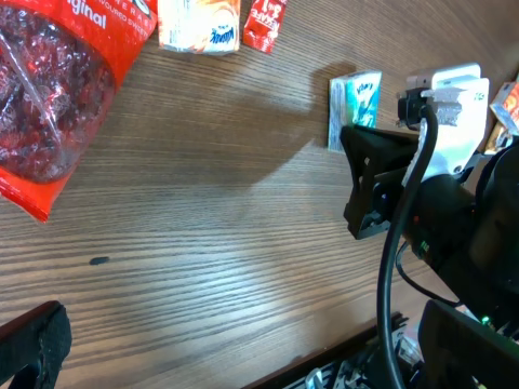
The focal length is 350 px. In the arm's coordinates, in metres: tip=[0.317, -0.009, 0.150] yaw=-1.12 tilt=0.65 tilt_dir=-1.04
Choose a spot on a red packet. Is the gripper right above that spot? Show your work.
Red packet: at (264, 21)
Spot straight below the gripper: (82, 163)
Offset right in the image: about 0.141 m
Offset up in the image: about 0.086 m
Image right, in the arm's axes = (cos(yaw), sin(yaw)) = (cos(-1.12), sin(-1.12)) = (0.436, -0.900)
Image up, in the arm's axes = (-sin(yaw), cos(yaw)) = (0.900, 0.436)
Move = offset right * image right + offset up * image up = 0.141 * (0.436, -0.900) + 0.086 * (0.900, 0.436) = (0.139, -0.089) m
Target = tip + move = (0.317, -0.009) + (0.139, -0.089) = (0.456, -0.098) m
Length of the move = sqrt(0.139^2 + (-0.089)^2) = 0.165 m
Lined up (within 0.02 m)? 0.165 >= 0.02, so no
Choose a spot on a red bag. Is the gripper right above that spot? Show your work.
Red bag: at (14, 66)
Spot straight below the gripper: (82, 163)
Offset right in the image: about -0.029 m
Offset up in the image: about 0.061 m
Image right, in the arm's axes = (cos(yaw), sin(yaw)) = (cos(-1.12), sin(-1.12)) = (0.436, -0.900)
Image up, in the arm's axes = (-sin(yaw), cos(yaw)) = (0.900, 0.436)
Move = offset right * image right + offset up * image up = -0.029 * (0.436, -0.900) + 0.061 * (0.900, 0.436) = (0.042, 0.053) m
Target = tip + move = (0.317, -0.009) + (0.042, 0.053) = (0.359, 0.044) m
Length of the move = sqrt(0.042^2 + 0.053^2) = 0.068 m
Lined up (within 0.02 m)? 0.068 >= 0.02, so no
